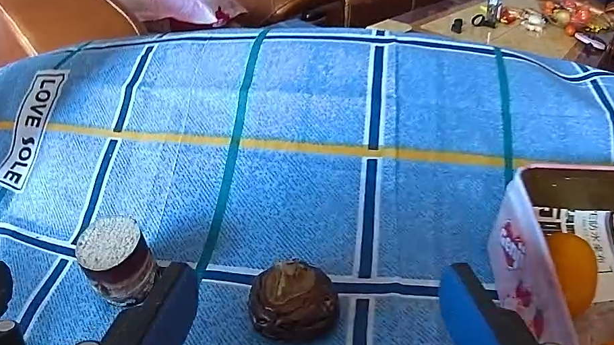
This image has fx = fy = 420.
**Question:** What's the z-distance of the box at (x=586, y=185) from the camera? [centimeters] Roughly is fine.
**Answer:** ~18 cm.

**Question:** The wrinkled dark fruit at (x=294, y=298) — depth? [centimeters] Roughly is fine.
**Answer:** ~15 cm.

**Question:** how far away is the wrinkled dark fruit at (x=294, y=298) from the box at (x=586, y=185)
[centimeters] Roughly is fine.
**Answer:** ~16 cm.

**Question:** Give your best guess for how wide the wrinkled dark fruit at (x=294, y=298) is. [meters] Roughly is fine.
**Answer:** ~0.04 m.

